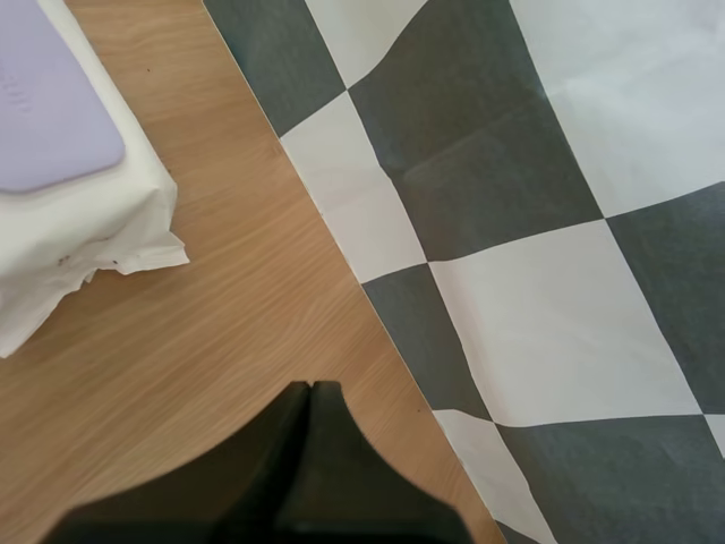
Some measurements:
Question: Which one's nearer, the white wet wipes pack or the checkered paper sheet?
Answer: the white wet wipes pack

